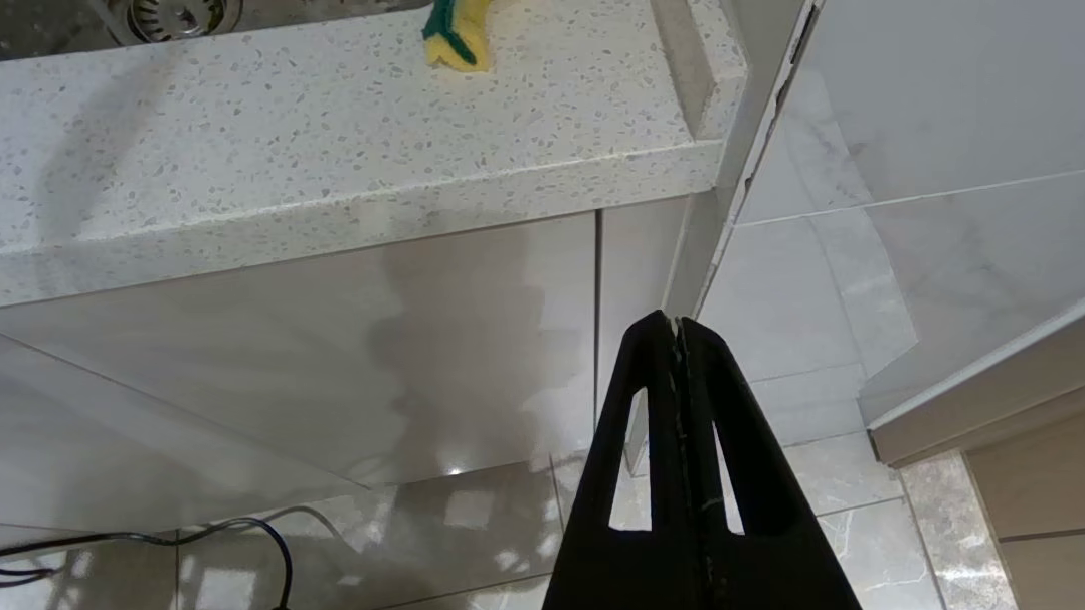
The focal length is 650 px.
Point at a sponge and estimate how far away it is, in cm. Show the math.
Pixel: (455, 36)
Opposite edges: (423, 36), (486, 36)
Apparent size = 486 - 423 = 63 px
Physical size ≈ 2.8 cm
Depth = focal length × physical size / apparent size = 650 × 2.8 / 63 = 28.9 cm
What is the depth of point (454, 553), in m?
1.026
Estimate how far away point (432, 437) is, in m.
0.774
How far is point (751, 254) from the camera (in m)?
0.403
